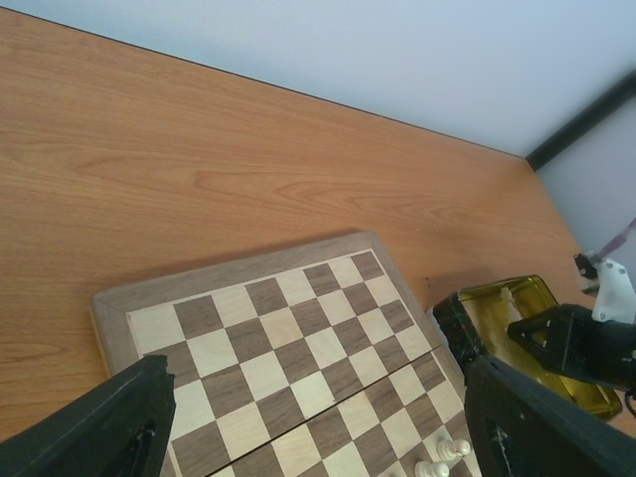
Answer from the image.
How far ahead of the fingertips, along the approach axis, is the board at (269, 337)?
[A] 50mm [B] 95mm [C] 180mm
C

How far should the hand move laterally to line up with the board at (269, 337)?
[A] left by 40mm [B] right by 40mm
A

